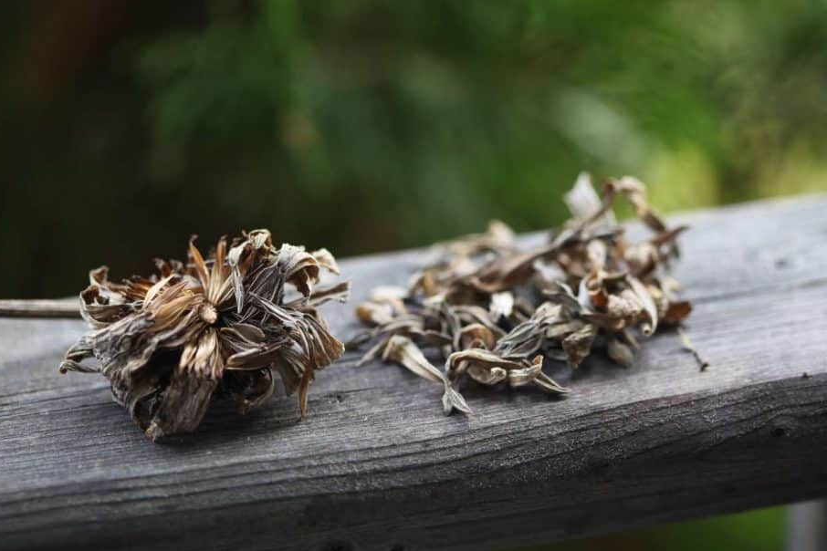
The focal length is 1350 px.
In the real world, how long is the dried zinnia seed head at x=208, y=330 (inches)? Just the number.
2.0
